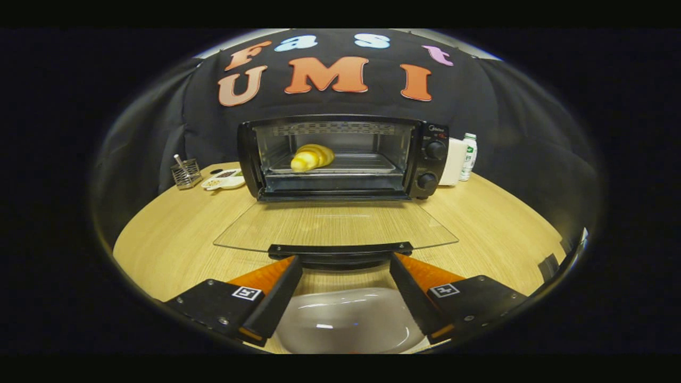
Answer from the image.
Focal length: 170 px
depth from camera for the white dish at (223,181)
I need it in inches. 17.6
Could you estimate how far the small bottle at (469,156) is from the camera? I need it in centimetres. 44.2
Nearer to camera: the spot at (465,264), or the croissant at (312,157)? spot at (465,264)
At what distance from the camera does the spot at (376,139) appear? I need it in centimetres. 45.6
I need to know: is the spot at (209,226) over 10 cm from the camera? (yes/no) Yes.
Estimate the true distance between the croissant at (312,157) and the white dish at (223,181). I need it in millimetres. 357
